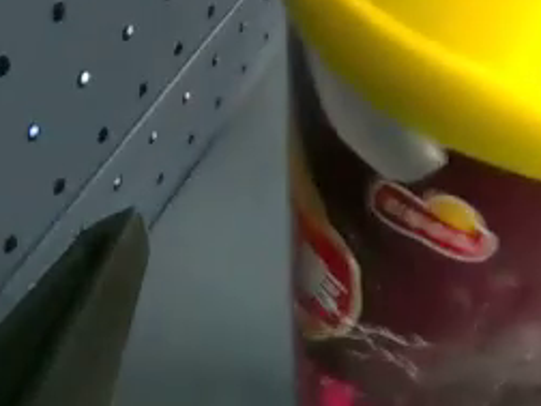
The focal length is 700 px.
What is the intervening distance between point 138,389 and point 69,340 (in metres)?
0.176

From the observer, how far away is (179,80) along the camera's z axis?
0.983 feet

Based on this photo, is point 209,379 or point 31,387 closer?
point 31,387

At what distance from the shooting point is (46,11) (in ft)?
0.720

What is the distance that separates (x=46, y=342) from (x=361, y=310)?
4.3cm

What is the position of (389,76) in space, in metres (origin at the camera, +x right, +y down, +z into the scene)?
(0.010, -0.011, 0.062)

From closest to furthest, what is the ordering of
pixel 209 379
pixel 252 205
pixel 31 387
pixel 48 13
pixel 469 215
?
pixel 469 215 < pixel 31 387 < pixel 48 13 < pixel 209 379 < pixel 252 205

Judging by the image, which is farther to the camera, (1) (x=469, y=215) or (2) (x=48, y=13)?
(2) (x=48, y=13)

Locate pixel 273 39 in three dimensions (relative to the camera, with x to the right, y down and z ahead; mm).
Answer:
(3, -83, 376)

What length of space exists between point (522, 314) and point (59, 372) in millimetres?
59

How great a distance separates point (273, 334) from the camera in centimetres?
27.5

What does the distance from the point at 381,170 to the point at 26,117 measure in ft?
0.577

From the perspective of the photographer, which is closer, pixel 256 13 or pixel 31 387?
pixel 31 387

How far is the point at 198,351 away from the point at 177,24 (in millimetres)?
126

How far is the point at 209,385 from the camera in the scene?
0.864ft

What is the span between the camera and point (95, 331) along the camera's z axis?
10.6 cm

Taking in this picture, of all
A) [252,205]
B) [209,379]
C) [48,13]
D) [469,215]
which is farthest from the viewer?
[252,205]

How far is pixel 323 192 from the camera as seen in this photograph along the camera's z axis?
81mm

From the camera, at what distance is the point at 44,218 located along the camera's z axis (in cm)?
24.3

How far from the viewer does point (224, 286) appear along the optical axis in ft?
0.956

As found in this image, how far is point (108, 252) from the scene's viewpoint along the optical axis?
115mm

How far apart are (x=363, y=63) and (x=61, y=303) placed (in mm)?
62

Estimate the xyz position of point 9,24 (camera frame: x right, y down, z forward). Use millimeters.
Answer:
(-70, -48, 208)
